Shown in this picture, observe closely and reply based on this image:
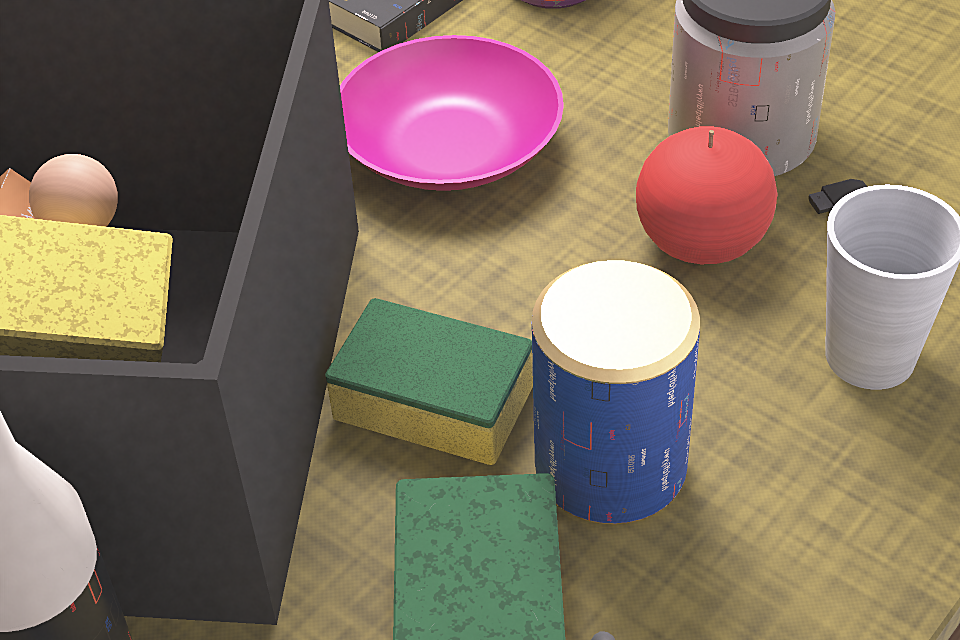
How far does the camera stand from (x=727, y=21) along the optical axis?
0.83m

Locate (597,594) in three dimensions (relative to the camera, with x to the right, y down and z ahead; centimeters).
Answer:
(5.4, 12.6, 72.3)

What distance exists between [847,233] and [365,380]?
0.816 feet

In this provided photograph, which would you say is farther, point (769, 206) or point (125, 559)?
point (769, 206)

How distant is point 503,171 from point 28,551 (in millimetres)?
394

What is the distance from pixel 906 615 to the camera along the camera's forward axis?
70.9 centimetres

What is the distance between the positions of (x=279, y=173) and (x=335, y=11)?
0.36 m

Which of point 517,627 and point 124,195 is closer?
point 517,627

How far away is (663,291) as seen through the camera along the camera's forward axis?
701 millimetres

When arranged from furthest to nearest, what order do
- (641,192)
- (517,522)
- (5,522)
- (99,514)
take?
(641,192) → (517,522) → (99,514) → (5,522)

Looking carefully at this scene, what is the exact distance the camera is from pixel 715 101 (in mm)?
871

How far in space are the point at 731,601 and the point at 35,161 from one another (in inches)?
17.52

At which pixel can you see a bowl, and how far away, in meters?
[449, 111], 0.959 meters

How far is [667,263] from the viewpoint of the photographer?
2.848ft

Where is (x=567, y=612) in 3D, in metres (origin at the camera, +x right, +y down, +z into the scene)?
(0.040, 0.133, 0.717)

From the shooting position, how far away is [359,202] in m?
0.91

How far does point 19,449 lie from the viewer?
0.57m

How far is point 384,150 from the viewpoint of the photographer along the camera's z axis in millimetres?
934

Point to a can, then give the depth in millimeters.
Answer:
[614,388], 673 millimeters
